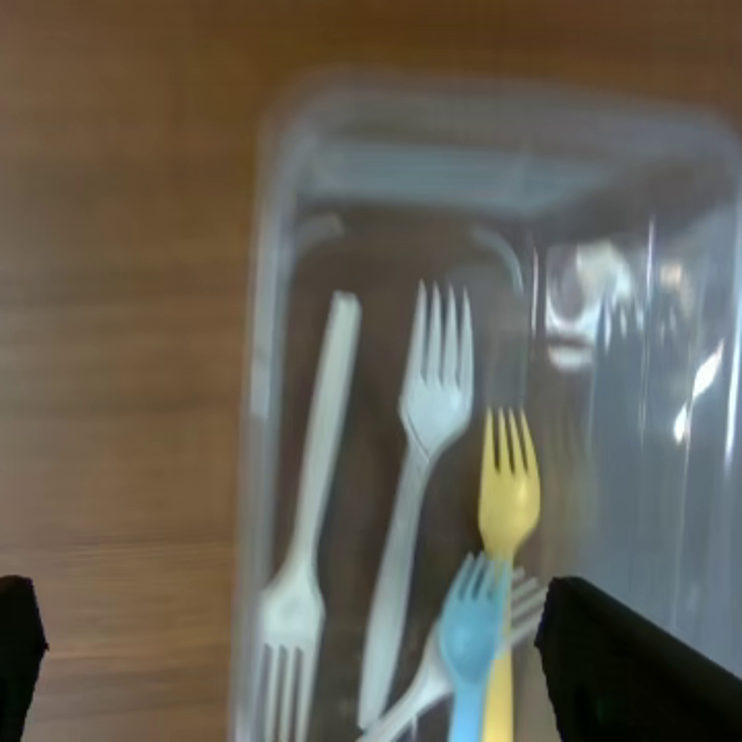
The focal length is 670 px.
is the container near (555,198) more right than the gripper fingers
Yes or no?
Yes.
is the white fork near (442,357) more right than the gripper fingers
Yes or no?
Yes.
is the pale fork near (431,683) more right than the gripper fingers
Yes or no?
Yes.
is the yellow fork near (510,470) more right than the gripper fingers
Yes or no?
Yes.
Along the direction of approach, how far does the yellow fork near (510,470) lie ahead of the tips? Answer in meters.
0.153 m.
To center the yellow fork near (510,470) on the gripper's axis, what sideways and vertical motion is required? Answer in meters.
Right: 0.085 m, then down: 0.081 m.
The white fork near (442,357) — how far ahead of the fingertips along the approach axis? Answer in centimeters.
17.4 cm.
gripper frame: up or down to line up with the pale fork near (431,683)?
Down.
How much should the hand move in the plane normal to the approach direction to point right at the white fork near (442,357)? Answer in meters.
Right: 0.058 m, then down: 0.041 m.
